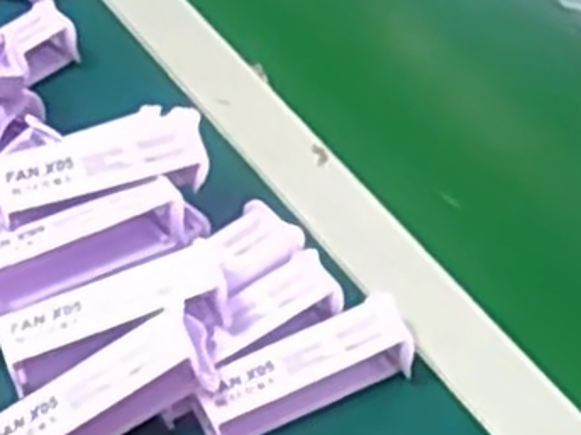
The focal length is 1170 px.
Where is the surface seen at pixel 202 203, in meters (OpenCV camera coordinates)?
(-0.042, -0.007, 0.566)

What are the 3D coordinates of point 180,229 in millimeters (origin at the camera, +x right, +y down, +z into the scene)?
(-51, 6, 547)

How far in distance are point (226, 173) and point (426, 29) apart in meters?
1.96

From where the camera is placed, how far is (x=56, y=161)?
1.748 feet

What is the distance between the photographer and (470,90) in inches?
95.94

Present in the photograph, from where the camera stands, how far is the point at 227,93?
2.182 ft

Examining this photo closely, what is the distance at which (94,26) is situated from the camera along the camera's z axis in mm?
702

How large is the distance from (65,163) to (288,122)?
0.508ft

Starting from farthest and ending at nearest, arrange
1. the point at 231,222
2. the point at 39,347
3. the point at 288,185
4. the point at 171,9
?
the point at 171,9, the point at 288,185, the point at 231,222, the point at 39,347

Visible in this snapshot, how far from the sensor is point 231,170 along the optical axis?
62.1 centimetres

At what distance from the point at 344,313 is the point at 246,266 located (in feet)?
0.17

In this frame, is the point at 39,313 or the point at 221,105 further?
the point at 221,105

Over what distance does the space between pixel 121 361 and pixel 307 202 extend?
0.17 metres

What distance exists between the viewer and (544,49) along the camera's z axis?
2.36 m

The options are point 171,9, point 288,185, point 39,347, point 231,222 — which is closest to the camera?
point 39,347

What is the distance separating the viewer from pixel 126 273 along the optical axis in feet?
1.69

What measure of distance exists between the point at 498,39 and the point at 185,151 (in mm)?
1998

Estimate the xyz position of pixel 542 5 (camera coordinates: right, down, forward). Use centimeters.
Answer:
(53.7, -45.1, 250.4)

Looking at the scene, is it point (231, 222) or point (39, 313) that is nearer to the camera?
point (39, 313)

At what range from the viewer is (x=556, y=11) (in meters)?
2.46

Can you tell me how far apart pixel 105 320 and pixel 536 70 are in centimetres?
196.1

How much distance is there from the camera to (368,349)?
519mm

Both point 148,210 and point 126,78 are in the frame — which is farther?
point 126,78
